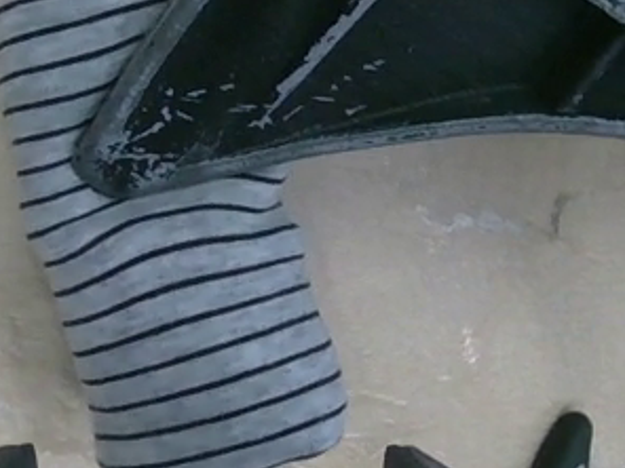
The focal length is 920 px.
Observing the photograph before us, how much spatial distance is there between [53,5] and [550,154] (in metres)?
0.136

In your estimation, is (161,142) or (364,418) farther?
(364,418)

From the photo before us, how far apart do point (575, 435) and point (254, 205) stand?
0.126 metres

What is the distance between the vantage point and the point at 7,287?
20.4 cm

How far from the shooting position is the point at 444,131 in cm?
16.1

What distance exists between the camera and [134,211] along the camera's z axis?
0.543ft

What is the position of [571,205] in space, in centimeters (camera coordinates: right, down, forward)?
(6.6, -0.7, 24.6)

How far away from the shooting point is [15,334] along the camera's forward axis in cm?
20.7

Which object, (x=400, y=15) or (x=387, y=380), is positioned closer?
(x=400, y=15)

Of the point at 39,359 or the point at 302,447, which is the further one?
the point at 39,359

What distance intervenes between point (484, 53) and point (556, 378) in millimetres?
125

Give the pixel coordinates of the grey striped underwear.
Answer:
(199, 329)

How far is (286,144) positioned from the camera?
0.532 feet

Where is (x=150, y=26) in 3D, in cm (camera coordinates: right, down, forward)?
(-2.9, -3.6, 15.8)

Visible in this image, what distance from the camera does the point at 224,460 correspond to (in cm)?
17.3

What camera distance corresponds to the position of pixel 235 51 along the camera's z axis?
153 millimetres

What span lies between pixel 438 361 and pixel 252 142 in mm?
104

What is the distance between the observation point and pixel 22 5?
15.9 cm
